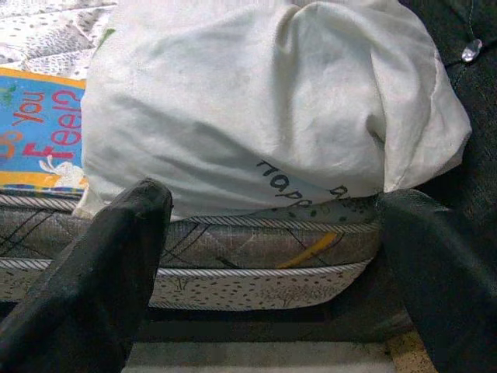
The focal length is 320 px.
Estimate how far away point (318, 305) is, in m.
0.51
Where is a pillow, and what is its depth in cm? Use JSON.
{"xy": [264, 101], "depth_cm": 22.9}
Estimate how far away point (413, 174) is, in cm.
22.7
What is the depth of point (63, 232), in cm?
29.8
